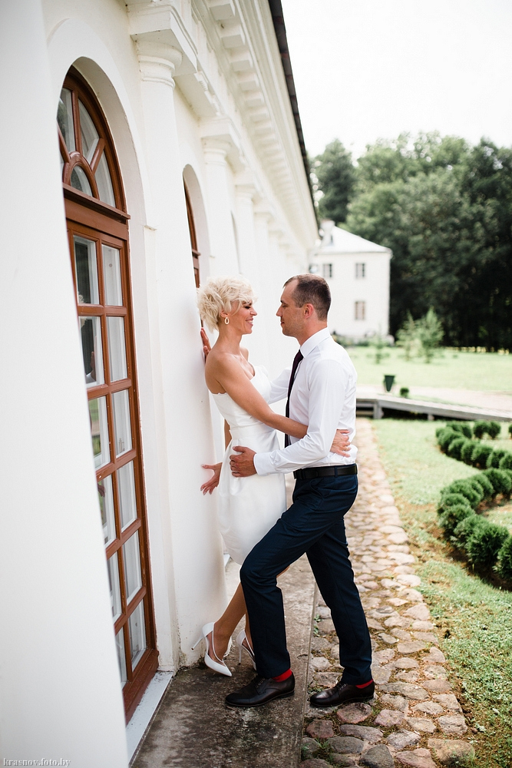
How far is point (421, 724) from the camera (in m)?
3.062
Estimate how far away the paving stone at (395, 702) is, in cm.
327.0
